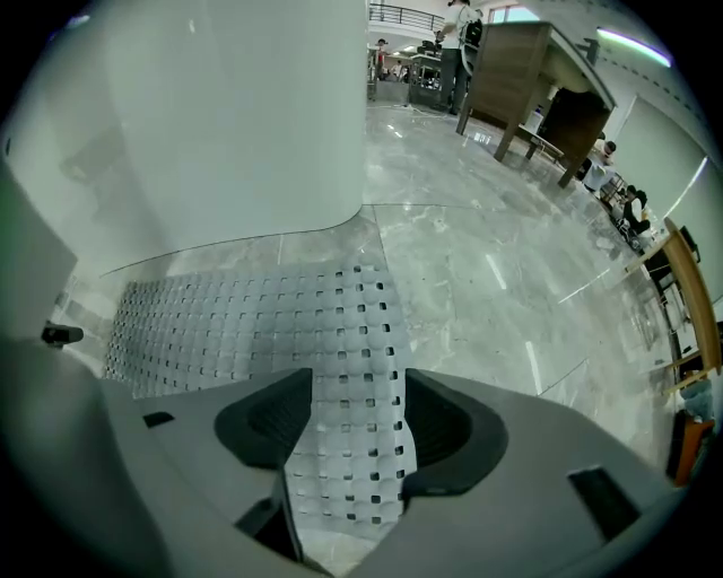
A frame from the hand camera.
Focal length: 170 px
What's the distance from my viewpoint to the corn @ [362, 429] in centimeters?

corn not visible

